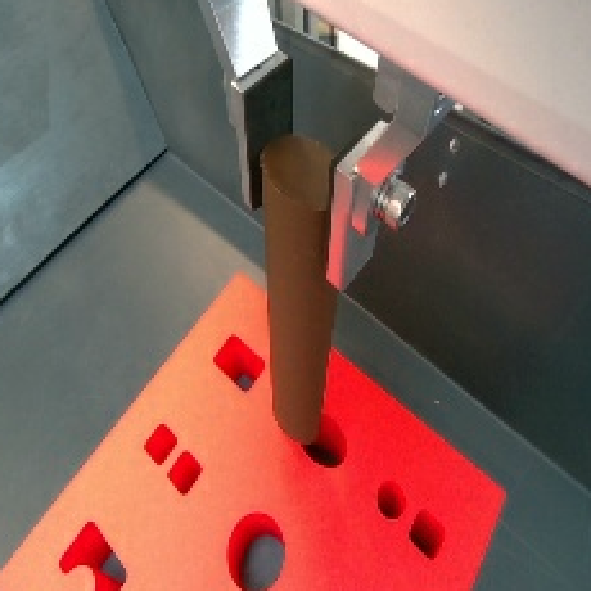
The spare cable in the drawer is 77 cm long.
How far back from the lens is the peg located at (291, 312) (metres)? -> Around 0.172 m.
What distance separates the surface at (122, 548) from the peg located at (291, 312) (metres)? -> 0.172 m
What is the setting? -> A grey, panelled robot workspace
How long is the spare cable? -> The spare cable is 77 cm long.
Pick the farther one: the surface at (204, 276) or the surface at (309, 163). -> The surface at (204, 276) is further.
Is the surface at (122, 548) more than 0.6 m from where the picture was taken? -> No.
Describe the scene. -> Two metal gripper fingers hold a brown cylindrical peg upright over a red board. The board has several round and angular holes, and the peg's lower end is next to a round one. Grey and dark panels surround the board.
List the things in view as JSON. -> ["brown cylindrical peg", "red board with holes", "metal gripper fingers", "bolt", "grey surface", "dark panel"]
